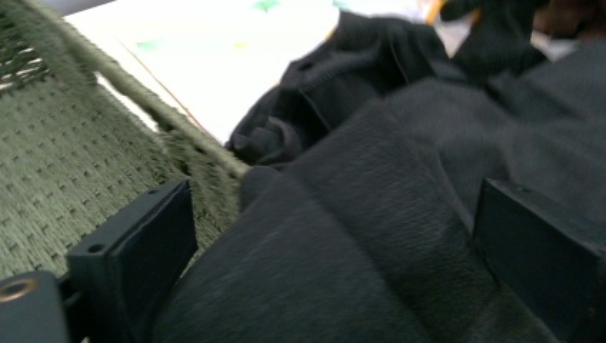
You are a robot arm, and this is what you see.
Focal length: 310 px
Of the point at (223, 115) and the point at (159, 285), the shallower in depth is the point at (159, 285).
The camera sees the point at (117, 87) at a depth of 6.4 inches.
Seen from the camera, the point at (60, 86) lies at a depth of 11.7 inches.
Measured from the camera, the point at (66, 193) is 9.5 inches away.
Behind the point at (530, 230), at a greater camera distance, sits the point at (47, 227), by 6.1 inches.
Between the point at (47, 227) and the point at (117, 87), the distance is 5.4 inches.
